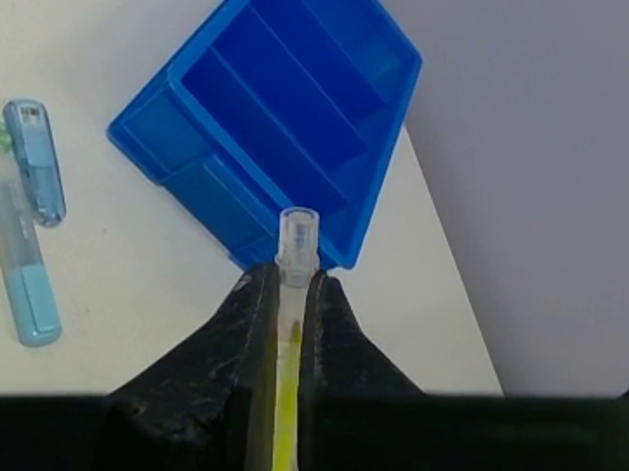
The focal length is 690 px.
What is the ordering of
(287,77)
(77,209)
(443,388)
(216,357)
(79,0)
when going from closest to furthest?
(216,357), (77,209), (79,0), (287,77), (443,388)

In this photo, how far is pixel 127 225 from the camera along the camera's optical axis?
484 mm

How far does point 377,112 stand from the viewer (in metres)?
0.694

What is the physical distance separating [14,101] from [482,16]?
23.06 inches

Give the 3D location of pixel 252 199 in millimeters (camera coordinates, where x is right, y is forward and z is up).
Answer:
(-44, 490, 26)

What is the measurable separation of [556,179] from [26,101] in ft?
1.900

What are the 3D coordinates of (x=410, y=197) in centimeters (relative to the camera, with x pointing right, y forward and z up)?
(11.4, 80.5, 4.6)

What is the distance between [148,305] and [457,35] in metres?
0.561

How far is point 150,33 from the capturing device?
56.9 cm

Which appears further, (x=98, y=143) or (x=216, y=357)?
(x=98, y=143)

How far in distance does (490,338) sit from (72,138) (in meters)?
0.571

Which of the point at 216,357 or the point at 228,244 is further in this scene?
the point at 228,244

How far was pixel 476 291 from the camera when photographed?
0.853 m

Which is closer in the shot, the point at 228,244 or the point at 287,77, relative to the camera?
the point at 228,244

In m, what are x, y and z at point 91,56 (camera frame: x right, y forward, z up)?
(-0.169, 0.512, 0.136)

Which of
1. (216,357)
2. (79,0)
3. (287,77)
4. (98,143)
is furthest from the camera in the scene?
(287,77)

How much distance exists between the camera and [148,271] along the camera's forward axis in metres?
0.482

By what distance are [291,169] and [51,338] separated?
252mm

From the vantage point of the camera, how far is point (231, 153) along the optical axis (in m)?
0.468

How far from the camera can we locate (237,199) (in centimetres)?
49.3

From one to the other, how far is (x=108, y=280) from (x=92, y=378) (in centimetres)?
6.6

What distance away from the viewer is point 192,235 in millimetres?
525

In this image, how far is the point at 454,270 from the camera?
824mm
